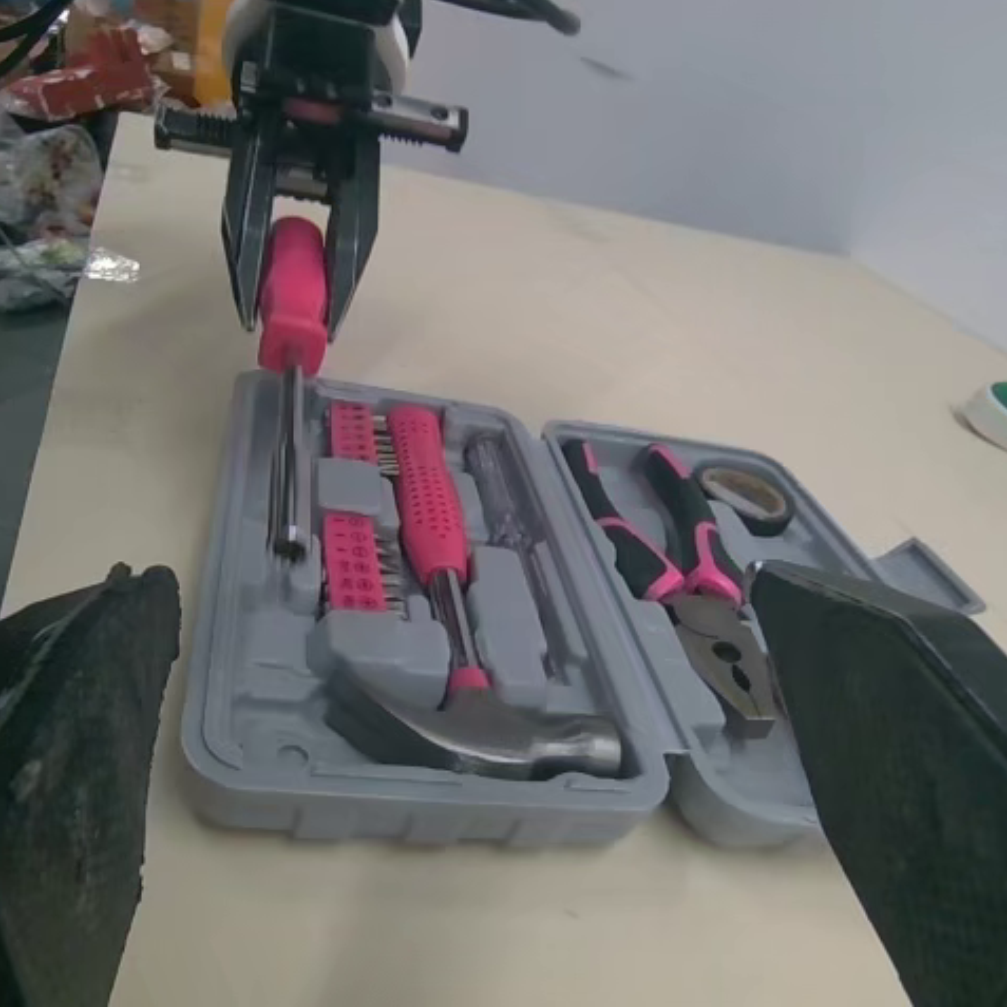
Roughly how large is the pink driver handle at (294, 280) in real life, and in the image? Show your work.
Actual size: about 4.8 cm
Edges: (291, 363), (297, 218)
Size in the image = sqrt((297 - 291)^2 + (363 - 218)^2) = 145 px
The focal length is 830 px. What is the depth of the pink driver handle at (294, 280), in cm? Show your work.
Depth = focal length * actual size / size in the image = 830 * 4.8 / 145 = 27.5 cm
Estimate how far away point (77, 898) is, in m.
0.067
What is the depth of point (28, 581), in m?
0.234
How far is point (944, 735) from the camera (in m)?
0.065
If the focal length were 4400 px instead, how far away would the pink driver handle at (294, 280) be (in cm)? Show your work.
Depth = focal length * actual size / size in the image = 4400 * 4.8 / 145 = 145.7 cm
